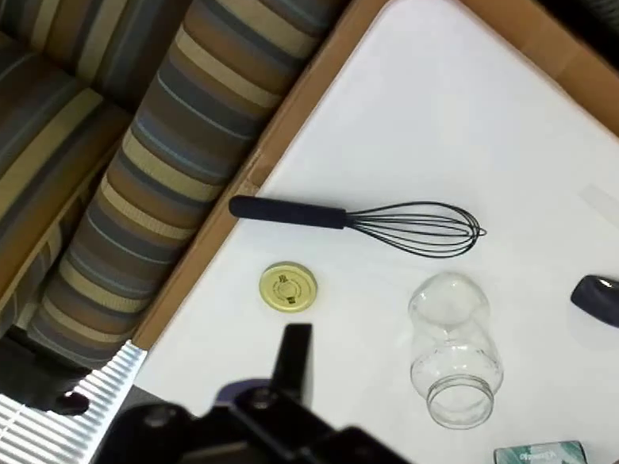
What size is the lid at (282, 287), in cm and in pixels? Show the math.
True size ≈ 6.7 cm
Edges: (259, 287), (316, 287)
Apparent size = 316 - 259 = 57 px
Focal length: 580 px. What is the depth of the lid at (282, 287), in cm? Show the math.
Depth = focal length * true size / apparent size = 580 * 6.7 / 57 = 68.2 cm
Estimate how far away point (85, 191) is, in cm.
73.2
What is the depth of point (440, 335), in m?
0.678
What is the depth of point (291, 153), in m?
0.590
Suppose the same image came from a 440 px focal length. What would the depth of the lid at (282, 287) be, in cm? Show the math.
Depth = focal length * true size / apparent size = 440 * 6.7 / 57 = 51.7 cm
